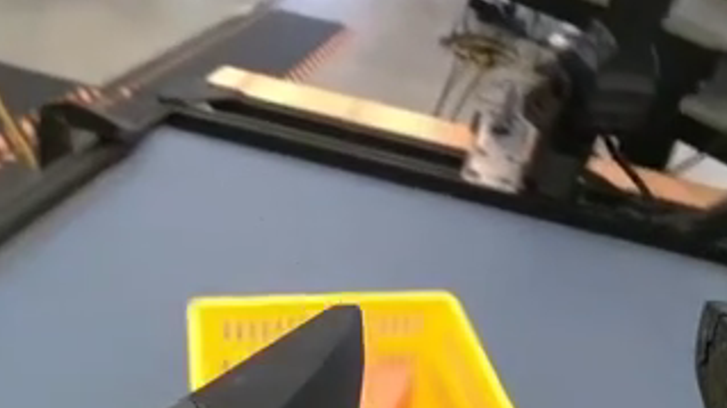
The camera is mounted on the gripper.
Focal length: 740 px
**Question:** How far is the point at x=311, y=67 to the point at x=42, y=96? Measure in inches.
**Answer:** I get 42.6 in.

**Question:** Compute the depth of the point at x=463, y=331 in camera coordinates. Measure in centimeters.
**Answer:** Around 41.7 cm.

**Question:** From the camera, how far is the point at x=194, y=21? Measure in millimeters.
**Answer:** Somewhere near 3581 mm.

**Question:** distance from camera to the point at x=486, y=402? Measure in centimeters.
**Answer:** I'd estimate 37.9 cm.

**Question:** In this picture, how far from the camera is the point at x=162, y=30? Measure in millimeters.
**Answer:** It's about 3428 mm away.

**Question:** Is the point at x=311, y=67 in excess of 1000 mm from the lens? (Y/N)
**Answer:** Y

